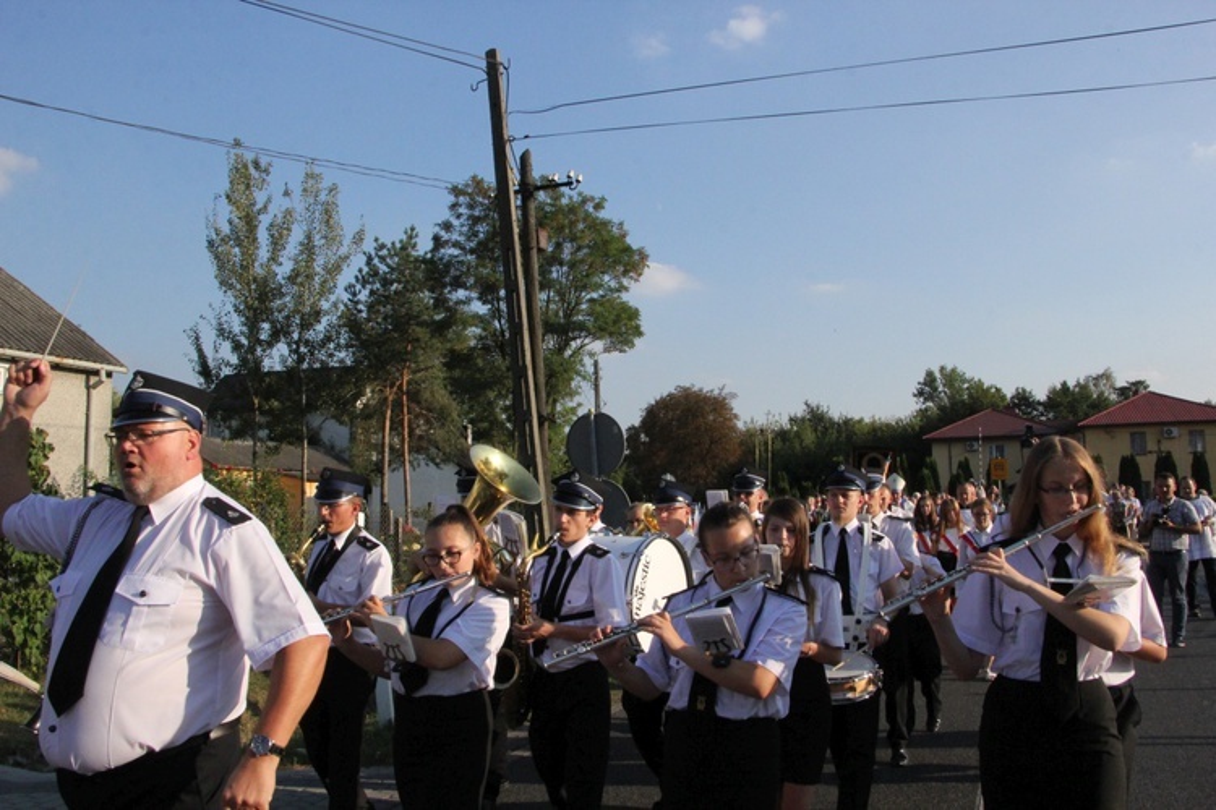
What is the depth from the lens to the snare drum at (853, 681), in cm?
605.5
